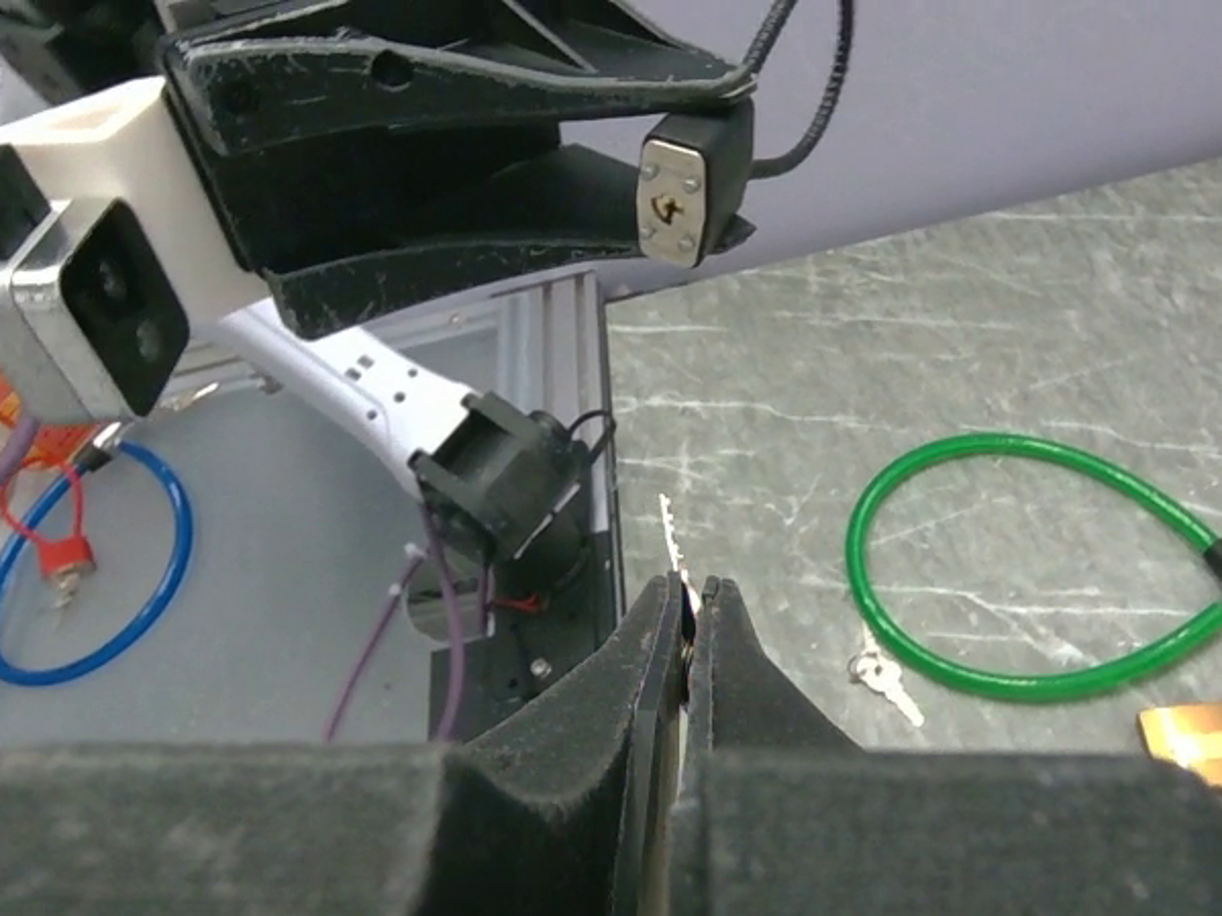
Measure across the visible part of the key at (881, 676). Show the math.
Real size ≈ 4.4 cm
Edges: (855, 657), (915, 702)
Size in the image = √((915 − 855)² + (702 − 657)²) = 75 px
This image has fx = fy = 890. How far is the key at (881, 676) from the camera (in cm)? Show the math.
Distance from the camera = focal length × real size / size in the image = 890 × 4.4 / 75 = 52.2 cm
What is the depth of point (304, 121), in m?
0.200
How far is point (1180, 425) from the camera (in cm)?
59.3
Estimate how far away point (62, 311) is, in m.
0.186
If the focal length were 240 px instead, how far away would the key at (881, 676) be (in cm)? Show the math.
Distance from the camera = focal length × real size / size in the image = 240 × 4.4 / 75 = 14.1 cm
